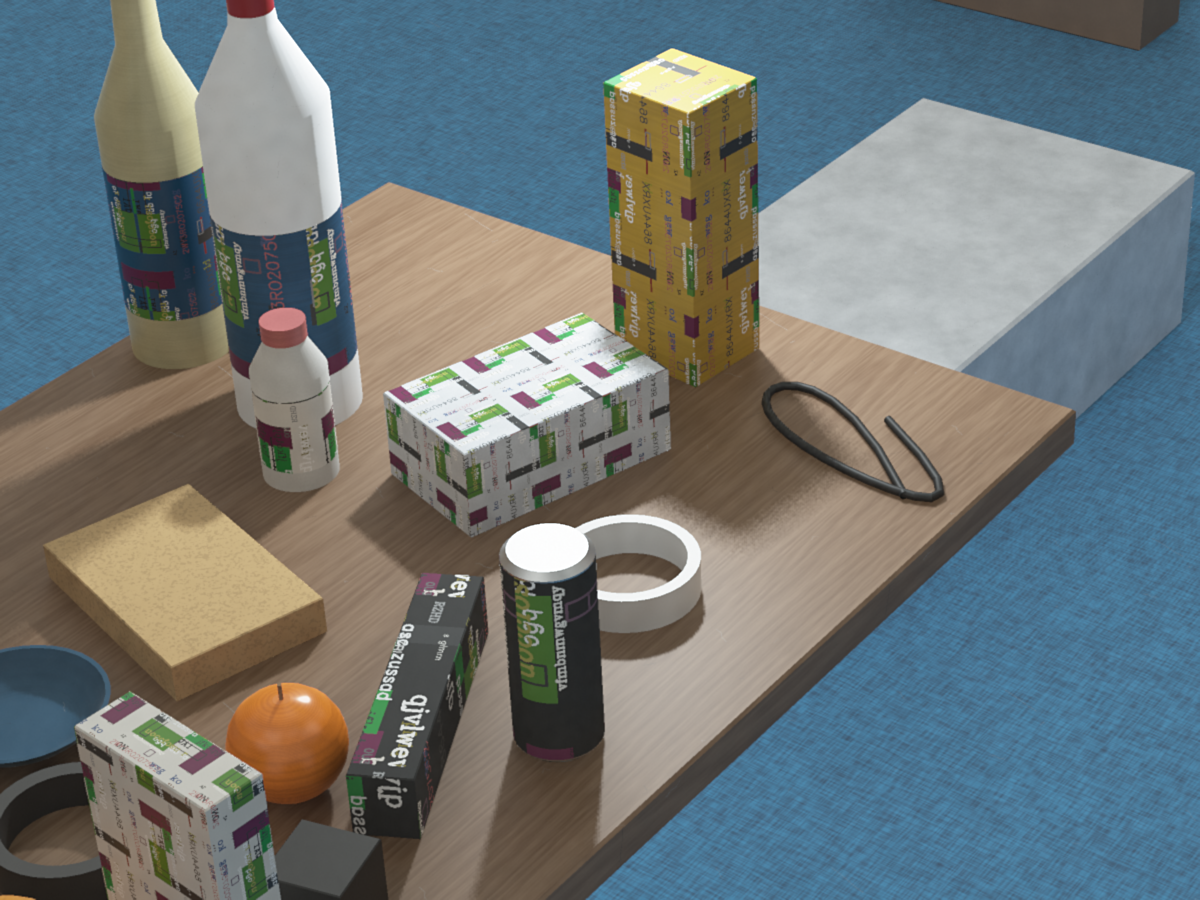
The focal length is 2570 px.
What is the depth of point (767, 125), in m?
3.736
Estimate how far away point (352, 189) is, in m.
3.622
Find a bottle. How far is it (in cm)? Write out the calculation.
Position in the image: (275, 199)
Edges: (210, 220), (341, 205)
Span in the image = √((341 − 210)² + (220 − 205)²) = 132 px
True span ≈ 8.7 cm
Depth = focal length × true span / span in the image = 2570 × 8.7 / 132 = 169.4 cm
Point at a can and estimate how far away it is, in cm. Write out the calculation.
Position in the image: (553, 642)
Edges: (545, 524), (559, 761)
Span in the image = √((559 − 545)² + (761 − 524)²) = 237 px
True span ≈ 14.0 cm
Depth = focal length × true span / span in the image = 2570 × 14.0 / 237 = 151.8 cm
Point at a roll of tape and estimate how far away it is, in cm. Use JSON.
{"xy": [649, 542], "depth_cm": 162.3}
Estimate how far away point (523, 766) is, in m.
1.461
